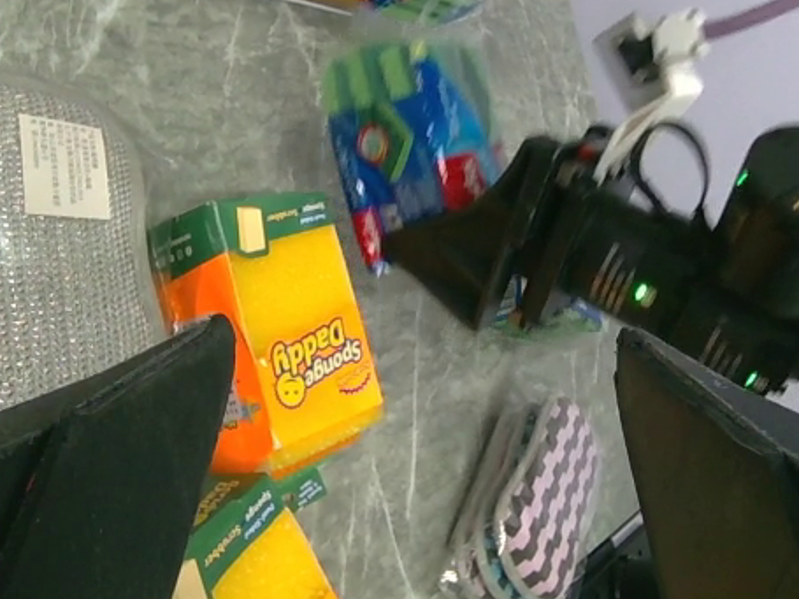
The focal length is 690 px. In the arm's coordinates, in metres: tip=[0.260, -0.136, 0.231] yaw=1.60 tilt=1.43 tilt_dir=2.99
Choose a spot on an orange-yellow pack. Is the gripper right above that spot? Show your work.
Orange-yellow pack: pixel (259, 262)
Where the gripper would land: (5, 453)
Error right in the picture ≈ 0.059 m
Error up in the picture ≈ 0.087 m
Picture right, in the arm's axes = (cos(yaw), sin(yaw)) = (cos(1.60), sin(1.60)) = (-0.029, 1.000)
Picture up, in the arm's axes = (-sin(yaw), cos(yaw)) = (-1.000, -0.029)
Move = error right × picture right + error up × picture up = 0.059 × (-0.029, 1.000) + 0.087 × (-1.000, -0.029) = (-0.089, 0.056) m
New position = tip + move = (0.260, -0.136) + (-0.089, 0.056) = (0.171, -0.080) m
Length of the move = √((-0.089)² + 0.056²) = 0.105 m
Lined up (within 0.02 m)? 0.105 ≥ 0.02, so no
